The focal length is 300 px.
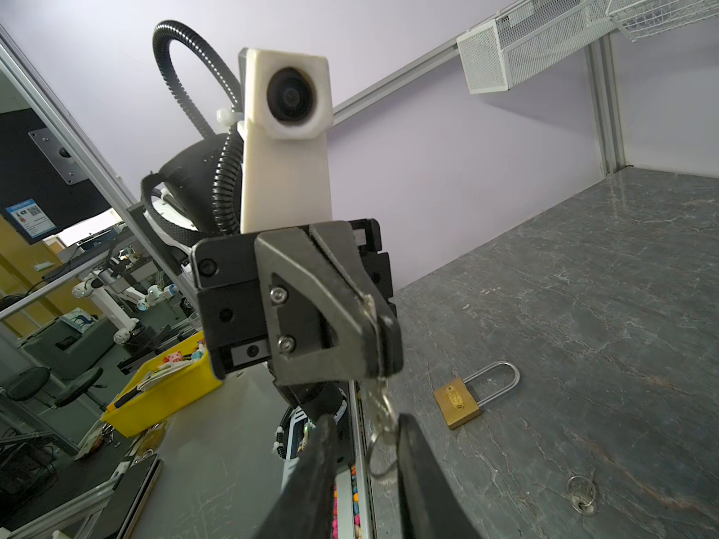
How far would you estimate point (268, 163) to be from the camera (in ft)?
0.461

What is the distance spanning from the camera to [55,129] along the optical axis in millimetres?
572

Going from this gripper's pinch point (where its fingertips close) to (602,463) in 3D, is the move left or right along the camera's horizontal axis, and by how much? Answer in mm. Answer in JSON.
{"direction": "right", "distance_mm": 233}

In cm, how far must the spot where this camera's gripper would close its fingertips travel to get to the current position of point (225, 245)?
9.2

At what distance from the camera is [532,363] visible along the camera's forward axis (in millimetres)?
407

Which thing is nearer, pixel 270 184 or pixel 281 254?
pixel 281 254

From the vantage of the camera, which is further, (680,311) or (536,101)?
(536,101)

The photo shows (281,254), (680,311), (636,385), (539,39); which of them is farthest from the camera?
(539,39)

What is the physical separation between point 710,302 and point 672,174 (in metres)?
0.355

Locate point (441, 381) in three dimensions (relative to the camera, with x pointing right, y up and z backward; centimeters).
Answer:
(12.5, -15.6, -45.6)

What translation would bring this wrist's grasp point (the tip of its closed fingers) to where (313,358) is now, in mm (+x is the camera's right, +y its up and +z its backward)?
(-19, 15, -24)

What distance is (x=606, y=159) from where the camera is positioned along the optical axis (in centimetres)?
70.2

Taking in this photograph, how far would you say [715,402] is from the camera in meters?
0.284

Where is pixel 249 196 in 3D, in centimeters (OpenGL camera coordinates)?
(-5.2, 3.3, -14.4)

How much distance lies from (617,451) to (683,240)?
346mm

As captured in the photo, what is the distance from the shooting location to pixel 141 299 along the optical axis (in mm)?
1133

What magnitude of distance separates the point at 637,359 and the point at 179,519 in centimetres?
67.8

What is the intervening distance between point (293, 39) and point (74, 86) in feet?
1.378

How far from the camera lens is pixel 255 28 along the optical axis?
0.563 metres

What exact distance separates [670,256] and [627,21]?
1.072 feet

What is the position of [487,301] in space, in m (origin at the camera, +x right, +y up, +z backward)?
(0.232, -0.052, -0.545)

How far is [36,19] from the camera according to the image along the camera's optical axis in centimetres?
52.9

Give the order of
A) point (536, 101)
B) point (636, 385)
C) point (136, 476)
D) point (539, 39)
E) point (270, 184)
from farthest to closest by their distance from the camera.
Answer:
point (536, 101)
point (136, 476)
point (539, 39)
point (636, 385)
point (270, 184)

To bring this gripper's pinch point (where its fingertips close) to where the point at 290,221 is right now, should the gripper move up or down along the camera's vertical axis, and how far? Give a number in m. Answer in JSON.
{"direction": "up", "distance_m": 0.071}

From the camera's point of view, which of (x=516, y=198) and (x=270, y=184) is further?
(x=516, y=198)

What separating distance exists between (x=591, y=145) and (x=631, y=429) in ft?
2.129

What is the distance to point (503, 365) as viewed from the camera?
1.400ft
